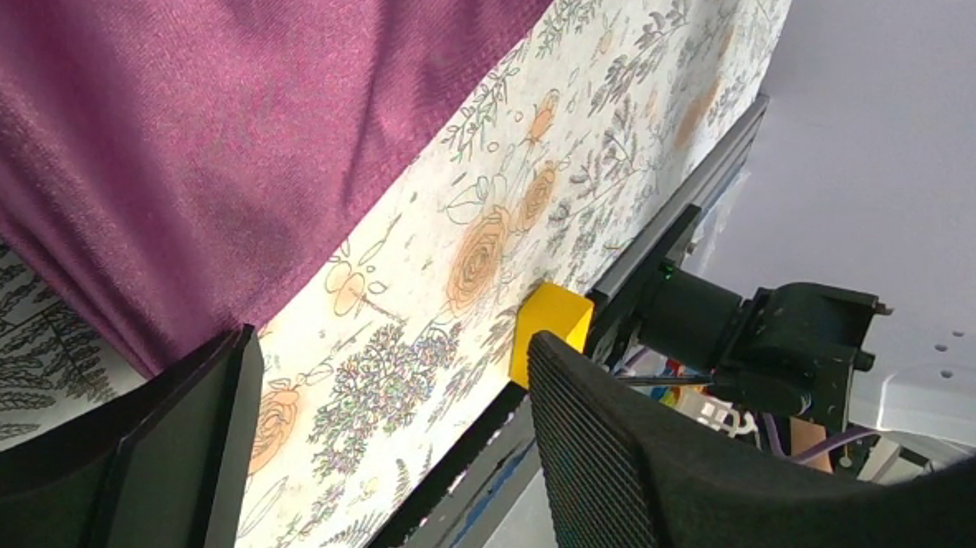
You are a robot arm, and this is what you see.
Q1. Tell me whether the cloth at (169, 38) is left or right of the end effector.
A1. left

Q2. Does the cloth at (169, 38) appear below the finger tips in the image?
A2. no

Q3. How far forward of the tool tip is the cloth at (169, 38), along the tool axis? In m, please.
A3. roughly 0.013 metres

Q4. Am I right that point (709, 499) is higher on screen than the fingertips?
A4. no

